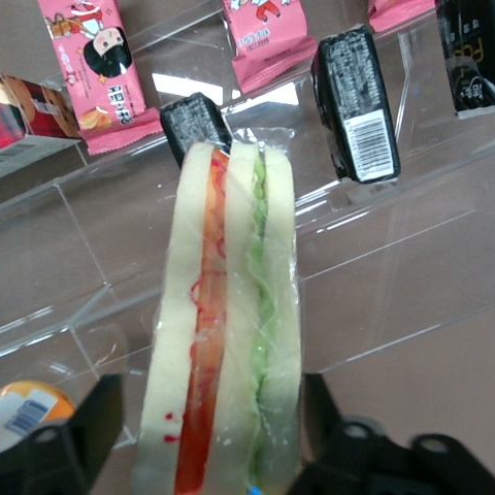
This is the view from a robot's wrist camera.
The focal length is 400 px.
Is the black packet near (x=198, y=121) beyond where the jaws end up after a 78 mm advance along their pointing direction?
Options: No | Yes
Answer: No
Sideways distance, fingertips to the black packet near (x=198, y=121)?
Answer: 11 mm left
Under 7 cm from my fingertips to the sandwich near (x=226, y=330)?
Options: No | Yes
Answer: Yes
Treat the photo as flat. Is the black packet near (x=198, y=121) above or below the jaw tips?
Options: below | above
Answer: above
